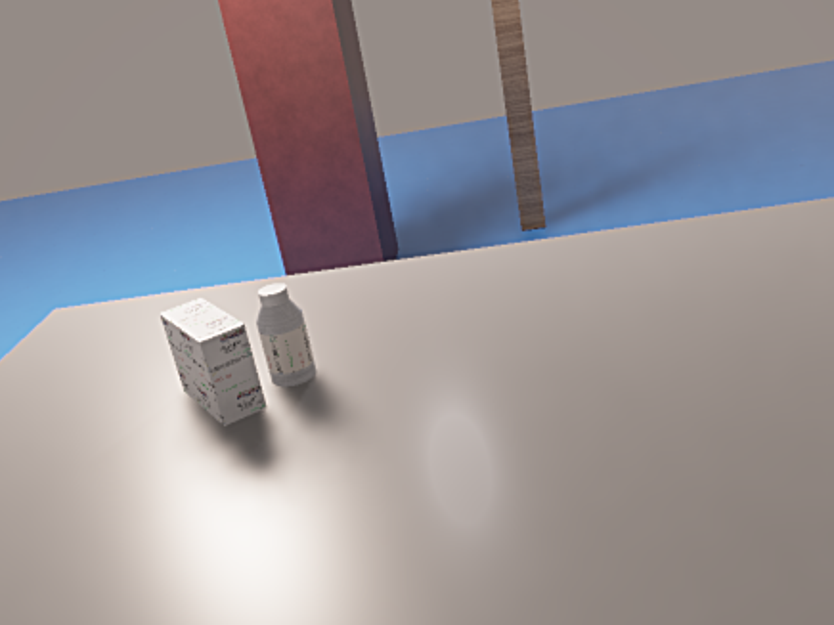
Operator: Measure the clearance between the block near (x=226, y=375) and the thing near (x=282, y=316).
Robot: 2.8 centimetres
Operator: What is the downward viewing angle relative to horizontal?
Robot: 22 deg
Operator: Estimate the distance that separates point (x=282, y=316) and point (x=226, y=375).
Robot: 8.8 centimetres
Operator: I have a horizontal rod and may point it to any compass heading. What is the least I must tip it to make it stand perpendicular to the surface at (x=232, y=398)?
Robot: 0 deg
